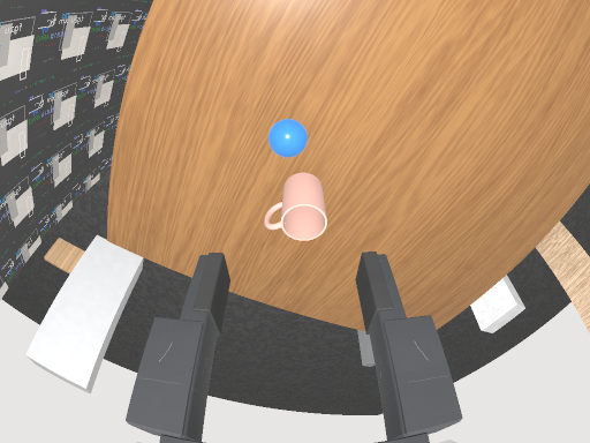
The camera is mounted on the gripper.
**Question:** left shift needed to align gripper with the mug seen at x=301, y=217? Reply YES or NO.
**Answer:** NO

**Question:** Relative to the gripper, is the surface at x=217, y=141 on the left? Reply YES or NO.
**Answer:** YES

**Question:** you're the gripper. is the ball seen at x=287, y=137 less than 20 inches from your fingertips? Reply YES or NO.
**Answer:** YES

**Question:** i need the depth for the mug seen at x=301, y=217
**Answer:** Looks like 18.5 inches.

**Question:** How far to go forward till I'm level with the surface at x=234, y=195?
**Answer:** 12.4 inches.

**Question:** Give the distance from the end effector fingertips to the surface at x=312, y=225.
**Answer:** 11.8 inches from the fingertips.

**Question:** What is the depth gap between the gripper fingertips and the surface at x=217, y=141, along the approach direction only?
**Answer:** 12.4 inches ahead.

